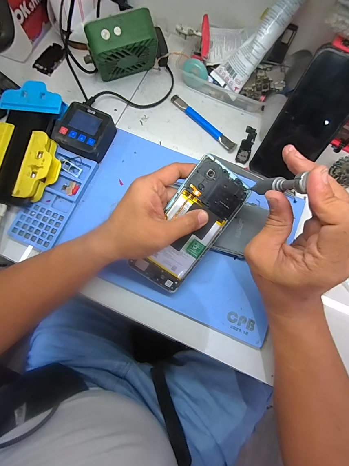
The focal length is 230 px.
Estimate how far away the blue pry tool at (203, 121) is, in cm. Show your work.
Edge pixels: (172, 96), (234, 150)
Physical span parallel to the image plane ≈ 13.6 cm
Span in pixels = √((234 - 172)² + (150 - 96)²) = 82 px
Distance = focal length × physical span / span in pixels = 230 × 13.6 / 82 = 38.1 cm
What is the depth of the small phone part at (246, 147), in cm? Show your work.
Edge pixels: (252, 127), (240, 163)
Physical span parallel to the image plane ≈ 6.2 cm
Span in pixels = √((252 - 240)² + (163 - 127)²) = 38 px
Distance = focal length × physical span / span in pixels = 230 × 6.2 / 38 = 37.5 cm
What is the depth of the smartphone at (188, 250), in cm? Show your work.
Edge pixels: (231, 171), (148, 279)
Physical span parallel to the image plane ≈ 16.8 cm
Span in pixels = √((231 - 148)² + (279 - 171)²) = 136 px
Distance = focal length × physical span / span in pixels = 230 × 16.8 / 136 = 28.4 cm
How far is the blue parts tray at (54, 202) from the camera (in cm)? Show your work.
Edge pixels: (77, 156), (27, 245)
Physical span parallel to the image plane ≈ 15.0 cm
Span in pixels = √((77 - 27)² + (245 - 156)²) = 102 px
Distance = focal length × physical span / span in pixels = 230 × 15.0 / 102 = 33.8 cm
